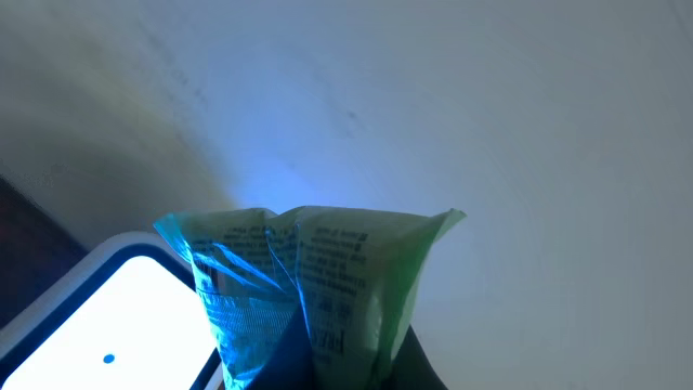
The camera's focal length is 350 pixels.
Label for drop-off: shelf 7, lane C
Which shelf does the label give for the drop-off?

The label gives shelf 7.

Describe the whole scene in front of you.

A crinkled, partly see-through plastic packet with printed text is held up at the bottom of the view by dark gripper fingers. To its left is a brightly glowing white panel with a dark border and a pale rounded frame, with a small blue spot on it. Behind them is a plain pale surface with a bluish glow and a few faint marks.

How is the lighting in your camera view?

The lighting is dim and bluish, with the panel at the lower left glowing so brightly that it looks washed out.

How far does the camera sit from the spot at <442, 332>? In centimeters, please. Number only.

23.1

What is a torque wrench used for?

A torque wrench is used to tighten a bolt or nut to a set amount of torque.

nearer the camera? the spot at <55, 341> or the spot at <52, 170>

spot at <55, 341>

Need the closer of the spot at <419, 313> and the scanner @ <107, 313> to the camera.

scanner @ <107, 313>

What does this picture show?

It shows a crinkled plastic packet with printing on it held in a gripper, beside a bright white panel with a dark border and in front of a pale surface.

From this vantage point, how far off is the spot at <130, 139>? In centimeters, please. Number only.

20.4

